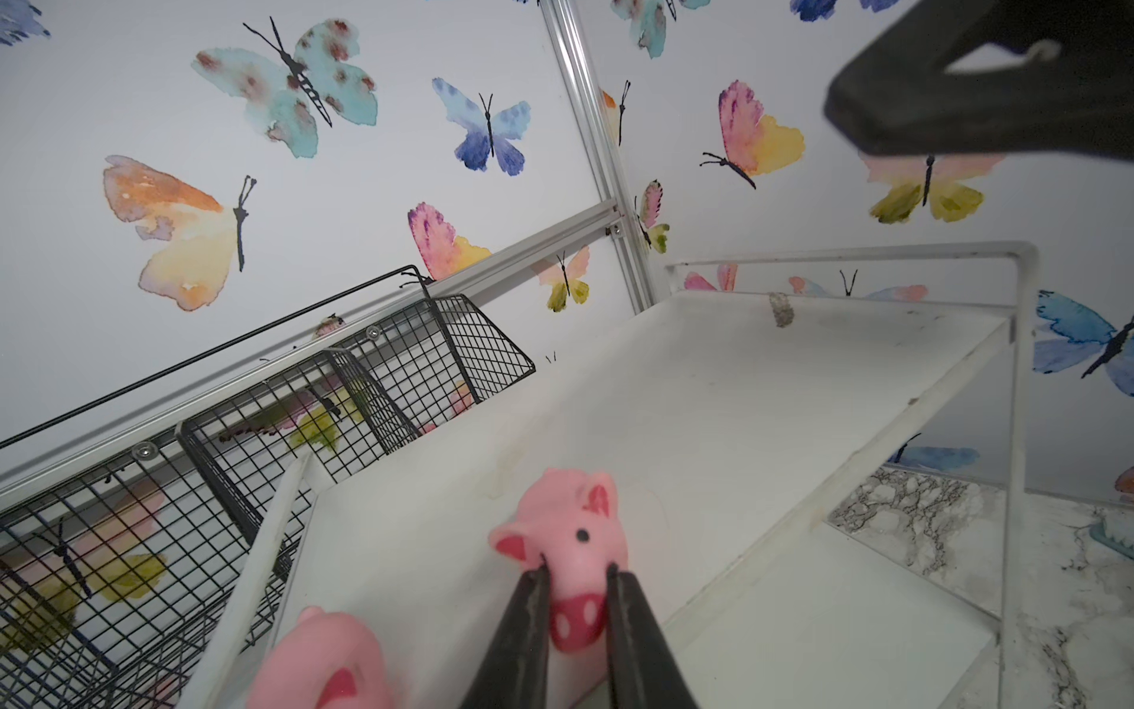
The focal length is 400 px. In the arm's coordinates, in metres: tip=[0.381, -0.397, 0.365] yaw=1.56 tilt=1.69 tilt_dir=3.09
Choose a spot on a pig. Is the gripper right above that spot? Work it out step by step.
Pig: at (570, 527)
Where the gripper would land: (573, 586)
Gap right in the picture ~ 0.004 m
Gap up in the picture ~ 0.004 m
Picture right, in the arm's axes = (cos(yaw), sin(yaw)) = (cos(1.56), sin(1.56)) = (0.011, 1.000)
Picture up, in the arm's axes = (-sin(yaw), cos(yaw)) = (-1.000, 0.011)
Move = gap right * picture right + gap up * picture up = 0.004 * (0.011, 1.000) + 0.004 * (-1.000, 0.011) = (-0.004, 0.004) m
New position = tip + move = (0.381, -0.397) + (-0.004, 0.004) = (0.377, -0.393) m
Length of the move = sqrt((-0.004)**2 + 0.004**2) = 0.006 m
Lined up (within 0.02 m)? 0.006 < 0.02, so yes
